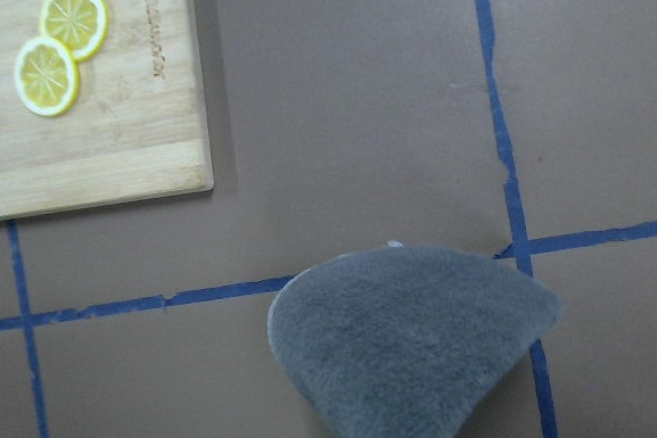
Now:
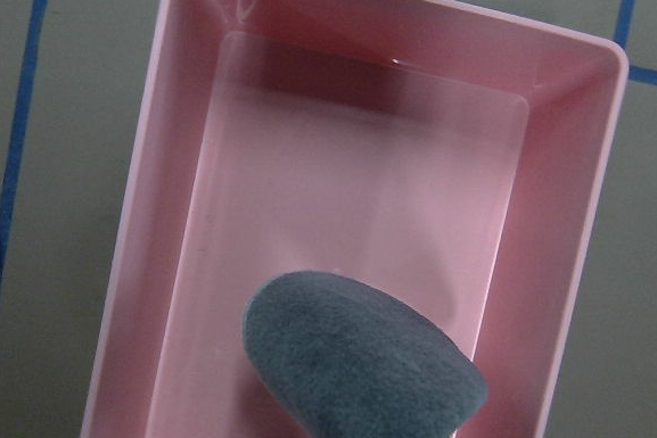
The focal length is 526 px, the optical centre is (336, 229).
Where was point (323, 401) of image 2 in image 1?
moved
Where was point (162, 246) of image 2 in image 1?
out of view
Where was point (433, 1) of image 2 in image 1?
out of view
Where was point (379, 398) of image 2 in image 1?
moved
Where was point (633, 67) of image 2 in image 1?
out of view
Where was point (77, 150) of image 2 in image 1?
[616, 432]
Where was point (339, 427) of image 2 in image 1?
moved
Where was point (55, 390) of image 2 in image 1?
out of view
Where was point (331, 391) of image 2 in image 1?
moved
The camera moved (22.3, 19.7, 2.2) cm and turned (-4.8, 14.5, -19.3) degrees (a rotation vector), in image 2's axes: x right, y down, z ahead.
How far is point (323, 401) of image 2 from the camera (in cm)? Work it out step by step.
Match in image 1: it moved, so can't triangulate
Depth: about 21.5 cm
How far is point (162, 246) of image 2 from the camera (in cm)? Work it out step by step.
Match in image 1: out of view, so can't triangulate
Depth: about 32.7 cm
